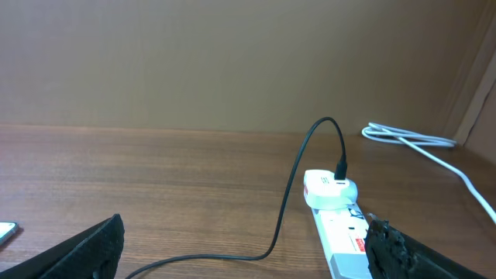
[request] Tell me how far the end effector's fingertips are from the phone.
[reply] 38.1cm
